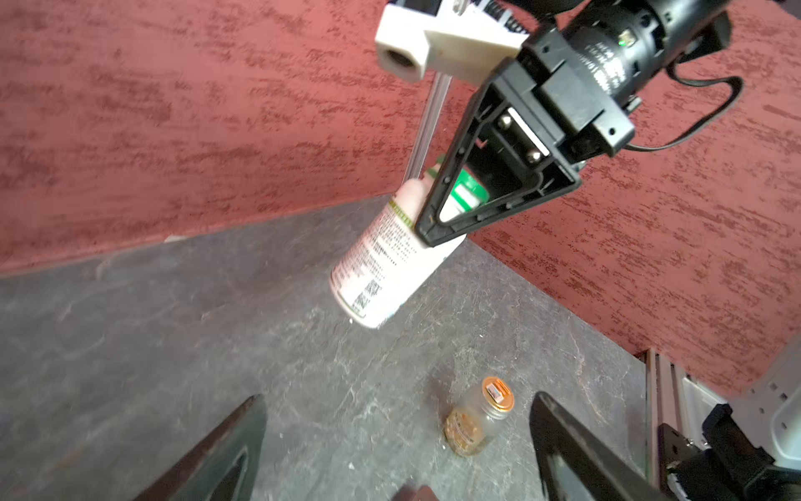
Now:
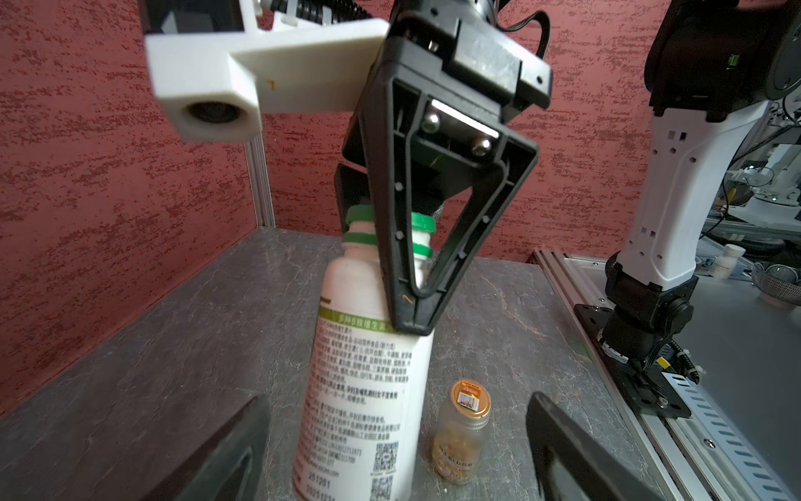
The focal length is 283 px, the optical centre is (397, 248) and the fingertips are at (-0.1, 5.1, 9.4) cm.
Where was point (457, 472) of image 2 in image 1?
[460, 441]
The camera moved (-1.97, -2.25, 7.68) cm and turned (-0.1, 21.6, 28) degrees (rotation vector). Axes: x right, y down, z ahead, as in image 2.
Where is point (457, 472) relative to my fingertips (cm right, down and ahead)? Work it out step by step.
Match in image 1: (460, 441)
Lens distortion: small
With the camera's turn undone = (460, 441) rotated by (0.1, -21.6, -28) degrees = (434, 403)
Disparity in y = 403 - 472 = -69 px
Pixels from centre = 403 - 248 = 155 px
Depth = (focal length * move down - pixels from centre * move ahead) / disparity = (283 * (-2.25) - 155 * 7.68) / (-69) = (-636.75 - 1190.4) / (-69) = -1827.15 / (-69) = 26.5 cm
Right of the camera ≈ 5.7 cm
Down from the camera ≈ 19.7 cm
Offset = (right, down, depth) - fingertips = (5.7, 19.7, 26.5) - (-0.1, 5.1, 9.4) = (5.8, 14.6, 17.1) cm
If I closed now, would that point be between the fingertips? no
